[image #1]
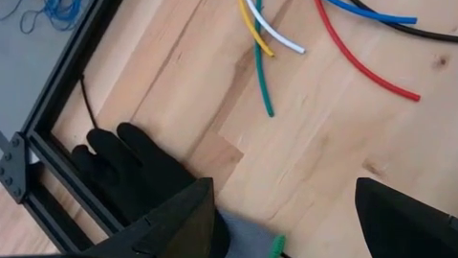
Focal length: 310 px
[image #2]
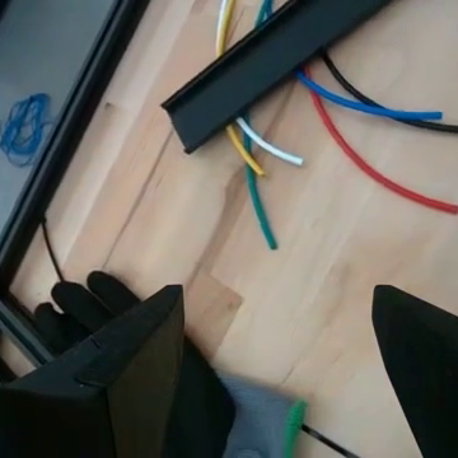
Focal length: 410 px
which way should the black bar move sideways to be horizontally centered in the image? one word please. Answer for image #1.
right
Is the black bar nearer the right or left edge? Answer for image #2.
right
